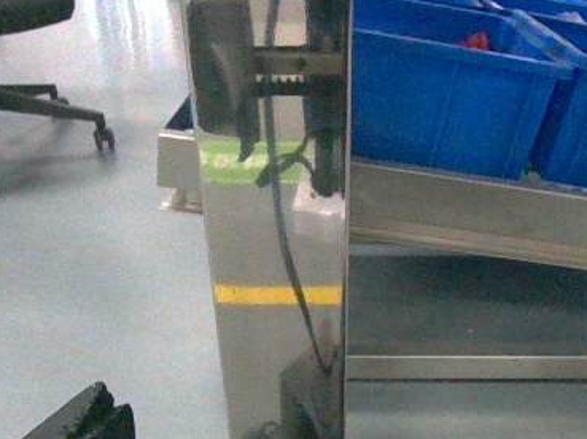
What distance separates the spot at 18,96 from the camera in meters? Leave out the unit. 1.769
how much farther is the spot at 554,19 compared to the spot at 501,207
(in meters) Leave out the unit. 0.252
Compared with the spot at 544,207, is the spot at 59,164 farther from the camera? yes
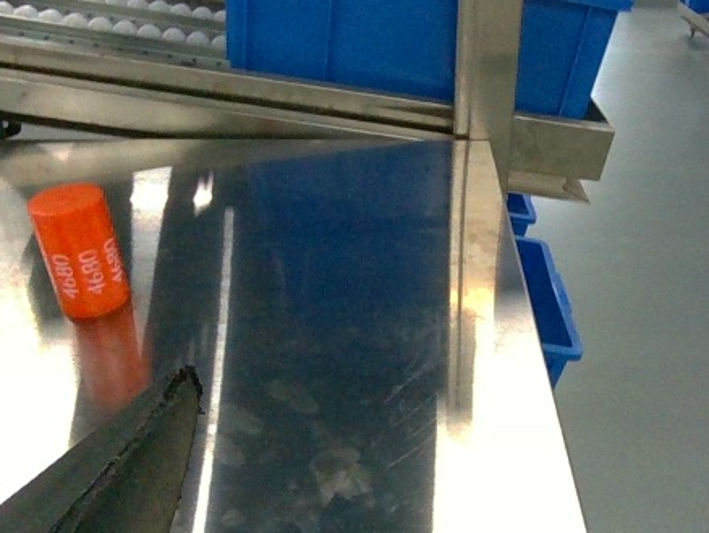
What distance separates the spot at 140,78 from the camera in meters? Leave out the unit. 0.778
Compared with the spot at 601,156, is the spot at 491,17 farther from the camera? no
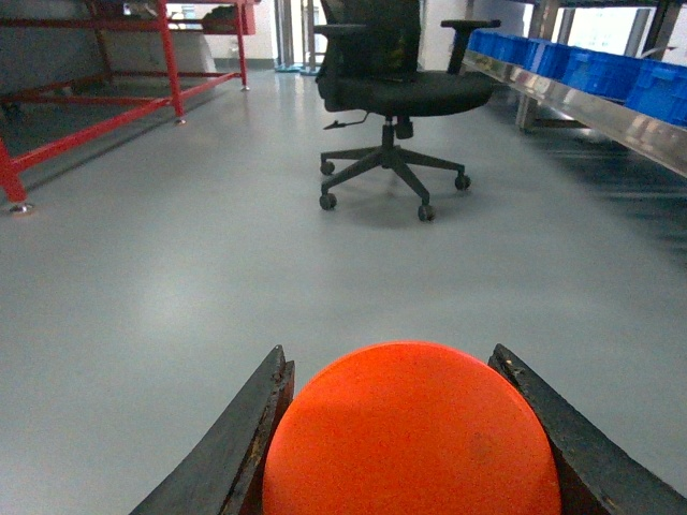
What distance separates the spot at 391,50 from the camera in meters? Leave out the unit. 1.655
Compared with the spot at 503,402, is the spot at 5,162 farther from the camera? yes
